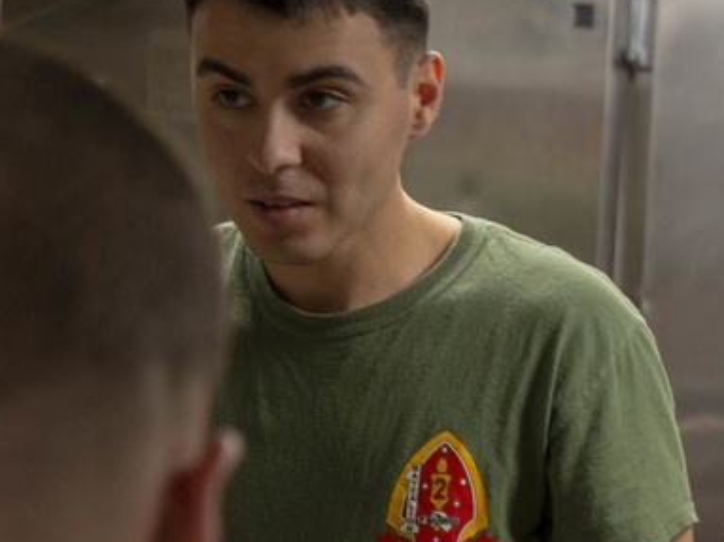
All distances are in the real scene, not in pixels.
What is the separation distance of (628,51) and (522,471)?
95.7 inches

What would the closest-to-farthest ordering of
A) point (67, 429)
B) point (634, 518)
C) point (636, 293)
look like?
1. point (67, 429)
2. point (634, 518)
3. point (636, 293)

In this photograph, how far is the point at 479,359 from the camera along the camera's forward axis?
2.03 metres

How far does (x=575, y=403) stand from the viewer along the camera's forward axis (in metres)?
1.99

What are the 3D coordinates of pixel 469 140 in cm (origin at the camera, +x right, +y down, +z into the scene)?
(23, -28, 453)

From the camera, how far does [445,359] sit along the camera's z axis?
203 centimetres

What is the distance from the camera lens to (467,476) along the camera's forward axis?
1.99 meters

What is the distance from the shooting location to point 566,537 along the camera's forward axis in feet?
6.50

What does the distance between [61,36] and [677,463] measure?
3.36 metres

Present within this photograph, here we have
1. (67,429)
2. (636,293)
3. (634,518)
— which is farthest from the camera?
(636,293)

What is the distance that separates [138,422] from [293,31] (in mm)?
1355

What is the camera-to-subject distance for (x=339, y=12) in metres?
2.03

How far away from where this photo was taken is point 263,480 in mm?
2054

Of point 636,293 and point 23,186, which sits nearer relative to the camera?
point 23,186

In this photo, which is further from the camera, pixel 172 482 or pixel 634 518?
pixel 634 518

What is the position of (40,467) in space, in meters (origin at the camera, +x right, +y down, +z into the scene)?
(-0.10, 0.06, 0.66)

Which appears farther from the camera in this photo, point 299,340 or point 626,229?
point 626,229

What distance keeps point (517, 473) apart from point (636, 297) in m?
2.35

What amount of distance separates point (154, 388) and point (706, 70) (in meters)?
3.83

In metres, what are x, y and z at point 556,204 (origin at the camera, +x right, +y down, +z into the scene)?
(0.40, -0.14, 4.38)

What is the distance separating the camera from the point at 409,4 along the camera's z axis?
2.10 metres

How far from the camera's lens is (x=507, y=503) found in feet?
6.54

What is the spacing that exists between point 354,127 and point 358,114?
1 centimetres
